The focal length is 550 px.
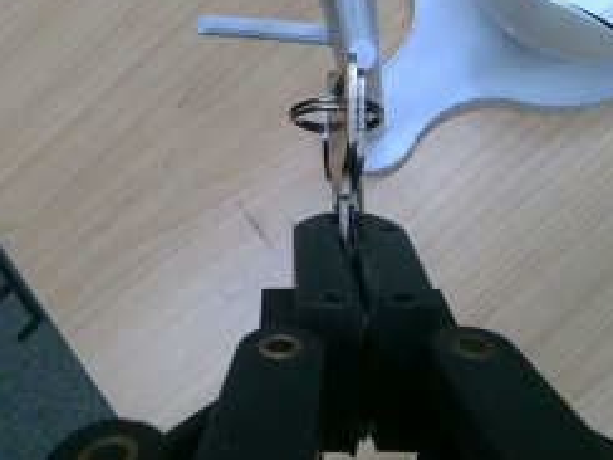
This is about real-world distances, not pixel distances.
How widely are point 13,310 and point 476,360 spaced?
3.815ft

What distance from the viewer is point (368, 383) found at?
8.2cm

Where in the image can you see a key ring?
[317,116]

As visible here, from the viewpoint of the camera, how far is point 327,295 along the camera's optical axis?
8.2 centimetres

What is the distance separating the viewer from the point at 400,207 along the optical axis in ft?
1.11

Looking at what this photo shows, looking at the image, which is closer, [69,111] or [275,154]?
[275,154]

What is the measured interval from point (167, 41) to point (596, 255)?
1.003ft

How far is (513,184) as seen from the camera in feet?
1.08

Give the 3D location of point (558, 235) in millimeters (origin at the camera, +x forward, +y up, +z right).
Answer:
(321, -3, 147)

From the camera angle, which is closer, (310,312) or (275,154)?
(310,312)

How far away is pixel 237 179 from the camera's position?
0.35 metres

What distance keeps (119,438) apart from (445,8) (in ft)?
1.09

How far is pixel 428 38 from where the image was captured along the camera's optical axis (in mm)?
333

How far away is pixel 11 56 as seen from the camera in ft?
1.29

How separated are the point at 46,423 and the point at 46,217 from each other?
0.81 metres

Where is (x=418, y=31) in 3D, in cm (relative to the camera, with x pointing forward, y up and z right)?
(33.5, 12.1, 6.8)

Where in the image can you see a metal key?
(342, 194)

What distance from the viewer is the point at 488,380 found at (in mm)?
66

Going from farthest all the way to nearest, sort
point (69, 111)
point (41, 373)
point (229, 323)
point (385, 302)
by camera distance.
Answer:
point (41, 373)
point (69, 111)
point (229, 323)
point (385, 302)
